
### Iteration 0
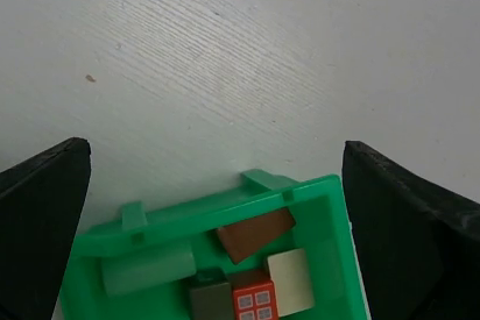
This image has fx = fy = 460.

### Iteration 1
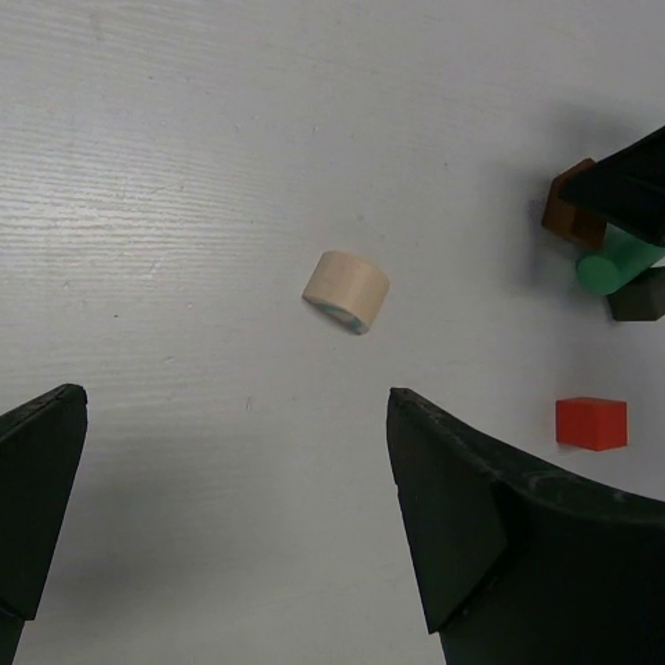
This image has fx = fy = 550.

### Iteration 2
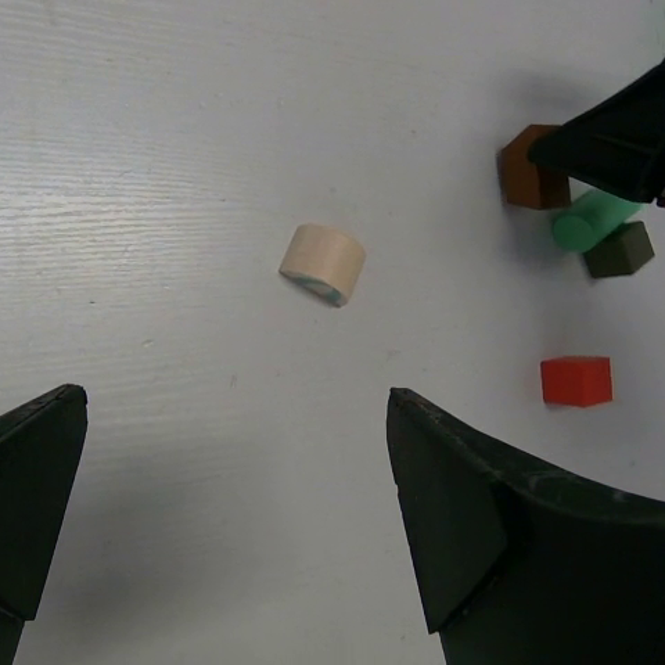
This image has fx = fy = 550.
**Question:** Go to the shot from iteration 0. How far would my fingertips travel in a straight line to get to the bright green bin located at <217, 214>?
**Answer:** Around 0.121 m.

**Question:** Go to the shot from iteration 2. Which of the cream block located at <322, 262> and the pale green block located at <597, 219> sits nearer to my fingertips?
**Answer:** The cream block.

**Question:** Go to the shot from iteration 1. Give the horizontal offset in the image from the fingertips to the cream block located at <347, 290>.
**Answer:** 0.054 m right.

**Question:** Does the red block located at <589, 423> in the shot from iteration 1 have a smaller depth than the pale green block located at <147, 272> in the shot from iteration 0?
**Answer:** No.

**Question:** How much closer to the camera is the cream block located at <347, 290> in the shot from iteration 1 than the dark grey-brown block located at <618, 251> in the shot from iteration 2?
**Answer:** 0.081 m.

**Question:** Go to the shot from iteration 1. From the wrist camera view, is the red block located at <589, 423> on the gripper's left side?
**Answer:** No.

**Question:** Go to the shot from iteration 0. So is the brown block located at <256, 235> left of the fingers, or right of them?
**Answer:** Right.

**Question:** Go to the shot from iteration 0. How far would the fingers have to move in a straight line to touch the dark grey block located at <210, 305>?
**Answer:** Around 0.198 m.

